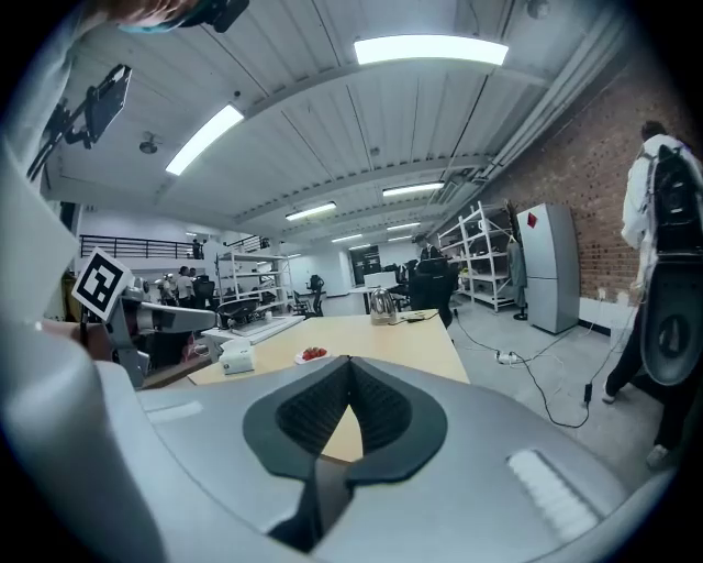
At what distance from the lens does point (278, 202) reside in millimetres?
3151

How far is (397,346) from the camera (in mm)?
629

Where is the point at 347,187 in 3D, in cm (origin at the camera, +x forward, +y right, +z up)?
(282.4, -8.4, 160.0)

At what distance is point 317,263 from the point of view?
5.487m

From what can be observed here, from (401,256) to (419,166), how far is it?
3.036m

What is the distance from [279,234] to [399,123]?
4.403 metres

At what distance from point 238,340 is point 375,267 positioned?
5028mm

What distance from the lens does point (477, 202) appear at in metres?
3.223

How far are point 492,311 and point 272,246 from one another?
18.661 feet

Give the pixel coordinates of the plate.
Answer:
[301,360]

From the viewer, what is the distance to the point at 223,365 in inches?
19.90

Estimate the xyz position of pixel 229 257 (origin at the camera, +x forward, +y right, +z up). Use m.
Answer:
(2.957, -2.543, 0.353)

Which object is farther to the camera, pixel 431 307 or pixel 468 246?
pixel 468 246

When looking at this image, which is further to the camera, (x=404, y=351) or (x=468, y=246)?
(x=468, y=246)

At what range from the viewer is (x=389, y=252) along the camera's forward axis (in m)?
5.295

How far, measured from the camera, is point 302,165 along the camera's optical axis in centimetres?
229.0

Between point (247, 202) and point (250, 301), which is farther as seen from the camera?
point (247, 202)

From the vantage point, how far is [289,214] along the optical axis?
3.321 m
